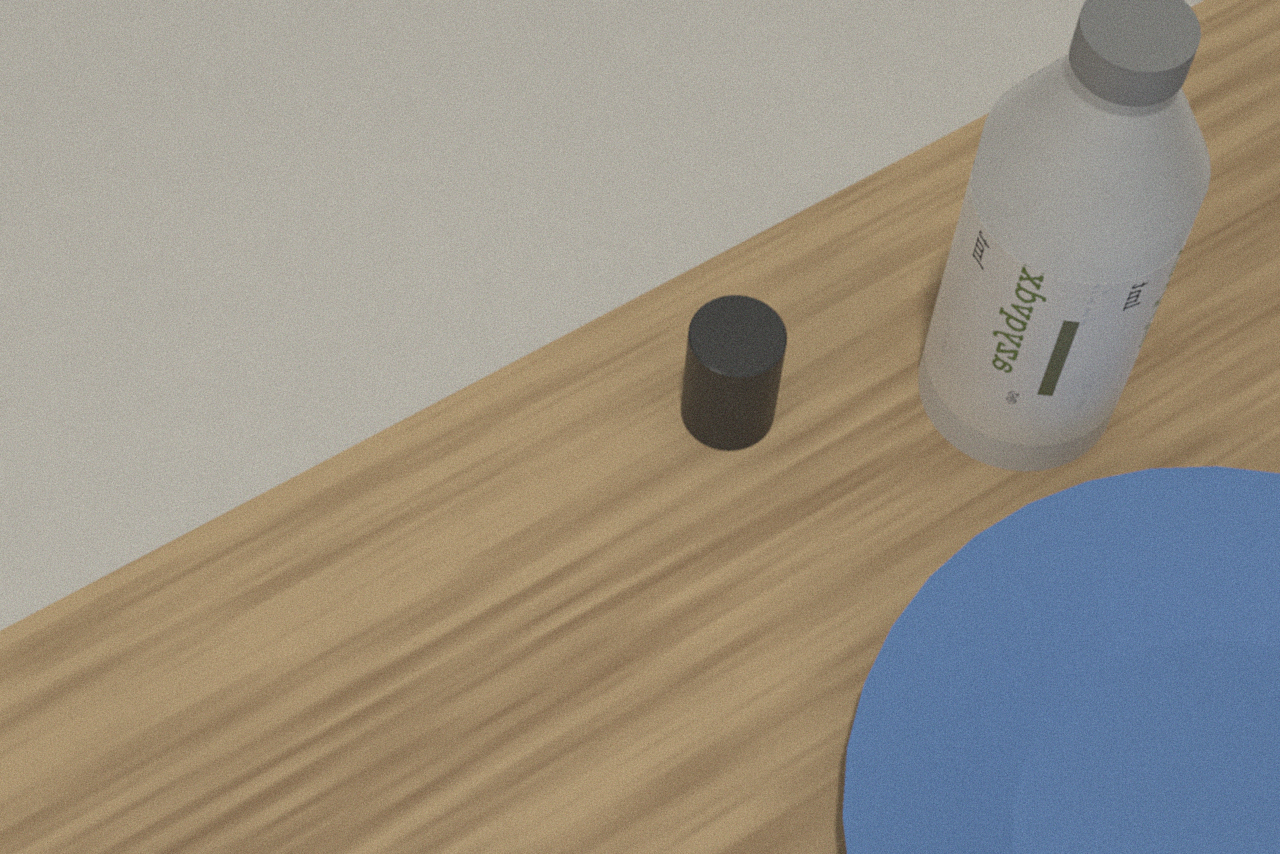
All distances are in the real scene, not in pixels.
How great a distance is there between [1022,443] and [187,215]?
27.7cm

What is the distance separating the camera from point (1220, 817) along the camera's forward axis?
0.590 m

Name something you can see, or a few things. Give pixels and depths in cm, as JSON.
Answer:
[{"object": "cylinder", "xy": [732, 372], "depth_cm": 61.6}]

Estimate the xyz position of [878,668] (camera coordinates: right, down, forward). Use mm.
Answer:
(66, 67, 592)

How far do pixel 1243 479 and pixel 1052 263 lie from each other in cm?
11.1

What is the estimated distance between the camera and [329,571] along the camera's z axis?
62.5 centimetres

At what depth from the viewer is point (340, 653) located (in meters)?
0.611

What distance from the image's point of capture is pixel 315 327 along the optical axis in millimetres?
671

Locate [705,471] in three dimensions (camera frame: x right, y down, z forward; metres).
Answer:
(0.020, 0.014, 0.647)

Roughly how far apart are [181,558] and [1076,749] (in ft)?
0.865

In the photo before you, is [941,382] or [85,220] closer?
[941,382]

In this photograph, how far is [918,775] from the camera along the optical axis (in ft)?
1.911

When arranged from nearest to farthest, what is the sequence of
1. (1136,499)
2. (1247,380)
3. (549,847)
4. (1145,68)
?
(1145,68) → (549,847) → (1136,499) → (1247,380)

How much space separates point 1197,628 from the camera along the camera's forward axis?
2.032 feet

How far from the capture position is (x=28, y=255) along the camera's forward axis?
68.1 centimetres

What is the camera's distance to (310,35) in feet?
2.408

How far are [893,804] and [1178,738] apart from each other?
3.51 inches

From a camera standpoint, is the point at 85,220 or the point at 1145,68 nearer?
the point at 1145,68
